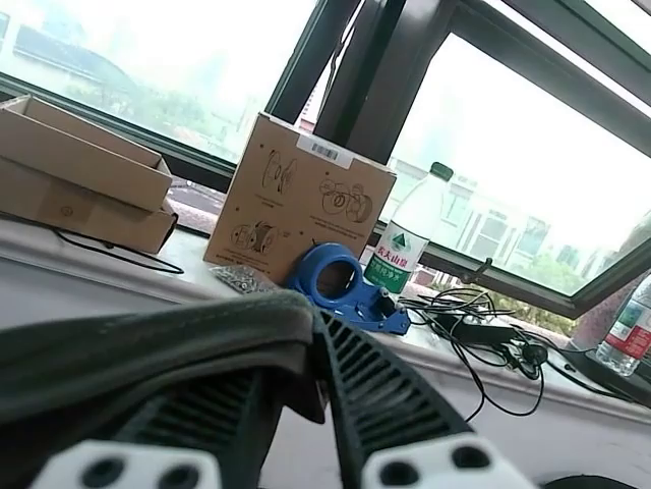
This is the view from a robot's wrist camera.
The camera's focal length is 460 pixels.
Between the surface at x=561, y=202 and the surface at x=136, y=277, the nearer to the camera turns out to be the surface at x=136, y=277.
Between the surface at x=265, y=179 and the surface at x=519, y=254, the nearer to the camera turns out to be the surface at x=265, y=179.
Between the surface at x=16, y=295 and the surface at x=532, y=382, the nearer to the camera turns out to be the surface at x=16, y=295.
